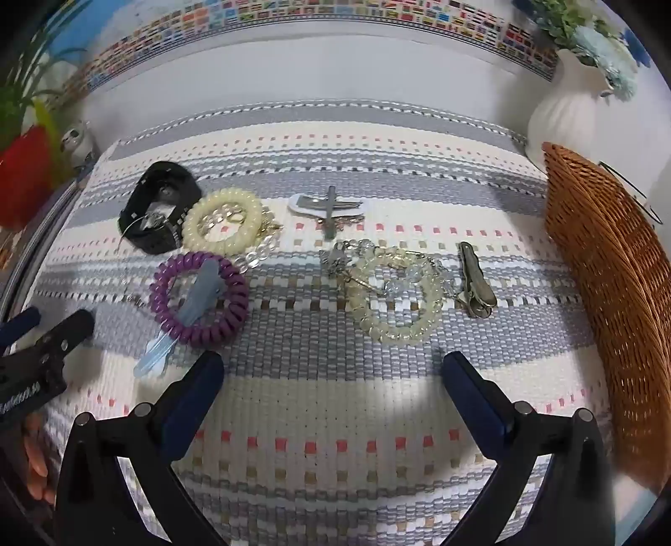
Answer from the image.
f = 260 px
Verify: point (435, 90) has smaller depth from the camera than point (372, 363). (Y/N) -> N
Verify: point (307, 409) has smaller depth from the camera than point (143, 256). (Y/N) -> Y
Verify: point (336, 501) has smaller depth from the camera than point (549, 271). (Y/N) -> Y
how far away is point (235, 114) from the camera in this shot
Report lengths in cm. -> Depth: 20.9 centimetres.
